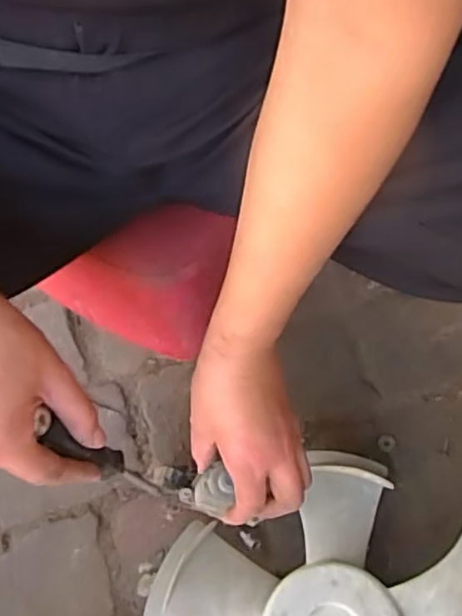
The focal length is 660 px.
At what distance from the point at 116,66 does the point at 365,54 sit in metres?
0.140

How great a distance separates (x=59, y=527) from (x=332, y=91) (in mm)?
500

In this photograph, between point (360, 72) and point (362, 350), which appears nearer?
point (360, 72)

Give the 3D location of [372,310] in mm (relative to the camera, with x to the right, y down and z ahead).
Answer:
(157, 4, 722)

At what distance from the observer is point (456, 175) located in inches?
12.64

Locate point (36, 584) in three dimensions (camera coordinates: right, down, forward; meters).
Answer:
(-0.184, 0.262, 0.614)

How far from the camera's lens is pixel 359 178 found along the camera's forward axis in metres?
0.329

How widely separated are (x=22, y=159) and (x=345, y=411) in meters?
0.391

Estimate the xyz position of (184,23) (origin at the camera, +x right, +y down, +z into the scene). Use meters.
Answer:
(-0.022, -0.137, 0.335)

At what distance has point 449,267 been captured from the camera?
1.112 feet

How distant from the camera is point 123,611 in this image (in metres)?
0.594

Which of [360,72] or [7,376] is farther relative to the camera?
[7,376]

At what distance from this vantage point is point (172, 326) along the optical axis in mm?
564

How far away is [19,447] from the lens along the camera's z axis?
14.29 inches

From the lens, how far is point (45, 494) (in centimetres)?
64.8

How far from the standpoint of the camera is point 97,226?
0.462 metres

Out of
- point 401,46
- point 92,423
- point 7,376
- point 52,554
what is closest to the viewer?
point 401,46

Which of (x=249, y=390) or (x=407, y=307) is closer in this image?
(x=249, y=390)

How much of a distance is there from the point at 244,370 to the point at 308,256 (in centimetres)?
10.0

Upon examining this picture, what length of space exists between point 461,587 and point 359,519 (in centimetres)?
10.3

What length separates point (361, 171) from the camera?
32.6 centimetres

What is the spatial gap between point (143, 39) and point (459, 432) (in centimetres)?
47.3

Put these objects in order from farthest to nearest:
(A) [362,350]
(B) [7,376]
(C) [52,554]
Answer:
(A) [362,350] > (C) [52,554] > (B) [7,376]
